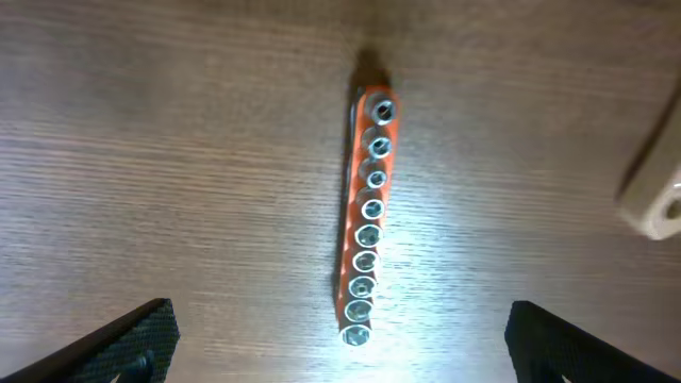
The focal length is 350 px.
(1) Depth estimate for the orange socket rail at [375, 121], please.
Solution: In this image, the depth of the orange socket rail is roughly 0.125 m.
(2) Quick one: lateral offset from the jaws to the orange socket rail?
Solution: The left-right offset of the orange socket rail with respect to the end effector is 0.013 m right.
(3) in gripper-cam coordinates, is the orange socket rail an up move or a down move?
Solution: For the fingers to point right at the orange socket rail, the wrist-cam view says move up.
